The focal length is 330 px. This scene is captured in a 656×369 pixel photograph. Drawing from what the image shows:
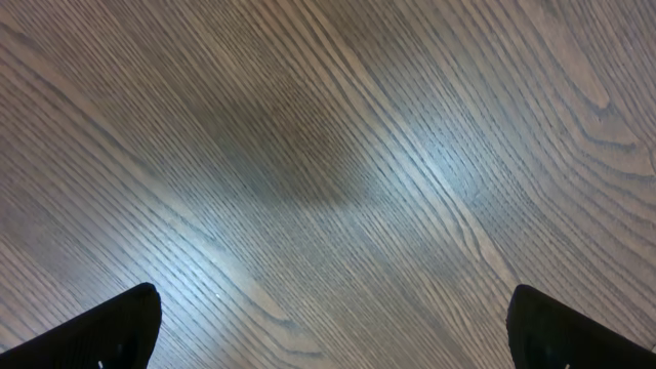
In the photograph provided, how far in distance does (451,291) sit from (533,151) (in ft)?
0.40

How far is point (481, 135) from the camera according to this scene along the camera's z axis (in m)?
0.23

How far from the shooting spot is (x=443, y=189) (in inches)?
9.55

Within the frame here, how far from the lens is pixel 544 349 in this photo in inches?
2.93

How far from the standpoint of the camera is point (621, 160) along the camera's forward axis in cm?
24.0

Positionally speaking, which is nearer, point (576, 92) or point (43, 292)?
point (576, 92)

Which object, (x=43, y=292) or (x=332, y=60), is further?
(x=43, y=292)

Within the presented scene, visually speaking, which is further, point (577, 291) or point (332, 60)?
point (577, 291)

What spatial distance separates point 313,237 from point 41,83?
213 millimetres

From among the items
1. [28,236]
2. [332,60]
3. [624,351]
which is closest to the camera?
[624,351]

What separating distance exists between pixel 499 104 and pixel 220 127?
0.637ft

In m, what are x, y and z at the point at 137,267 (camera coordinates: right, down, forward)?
(-0.146, 0.062, 0.252)

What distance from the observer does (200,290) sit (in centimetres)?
25.7

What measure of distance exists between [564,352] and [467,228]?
189mm

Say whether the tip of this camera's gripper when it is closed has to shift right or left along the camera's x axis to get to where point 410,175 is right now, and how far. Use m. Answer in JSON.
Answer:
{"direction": "right", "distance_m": 0.059}

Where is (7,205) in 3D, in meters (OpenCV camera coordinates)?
(-0.235, 0.015, 0.241)

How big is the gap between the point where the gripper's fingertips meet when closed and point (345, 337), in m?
0.20

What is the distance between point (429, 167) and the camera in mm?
239

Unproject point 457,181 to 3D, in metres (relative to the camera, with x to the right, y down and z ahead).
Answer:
(0.093, -0.003, 0.241)

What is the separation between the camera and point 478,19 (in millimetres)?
218

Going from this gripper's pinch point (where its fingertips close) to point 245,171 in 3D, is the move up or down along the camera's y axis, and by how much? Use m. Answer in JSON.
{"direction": "up", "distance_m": 0.044}

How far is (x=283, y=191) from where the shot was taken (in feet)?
0.79

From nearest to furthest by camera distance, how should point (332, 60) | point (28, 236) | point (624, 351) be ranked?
point (624, 351), point (332, 60), point (28, 236)

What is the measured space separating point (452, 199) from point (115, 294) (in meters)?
0.27

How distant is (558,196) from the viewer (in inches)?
9.66

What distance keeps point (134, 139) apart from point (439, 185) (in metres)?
0.22

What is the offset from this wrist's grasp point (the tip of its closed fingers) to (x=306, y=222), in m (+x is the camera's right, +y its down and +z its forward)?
(-0.016, -0.006, 0.151)
